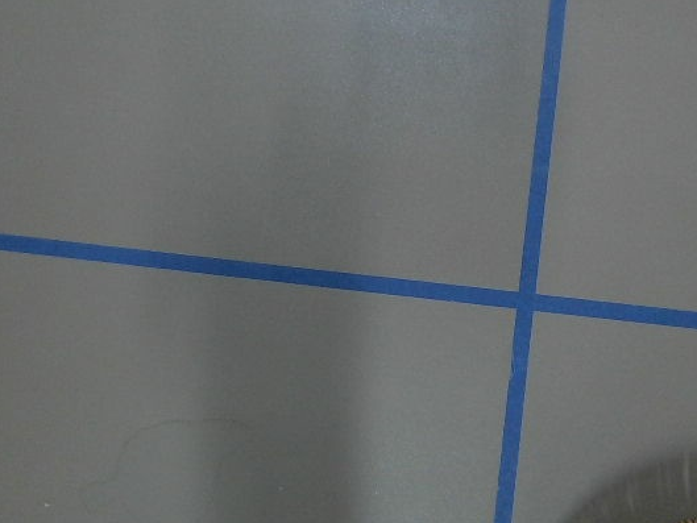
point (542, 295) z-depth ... 14.0 in
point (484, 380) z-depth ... 14.1 in
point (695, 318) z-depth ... 13.8 in
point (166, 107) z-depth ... 14.6 in
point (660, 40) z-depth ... 13.8 in
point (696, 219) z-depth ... 13.8 in
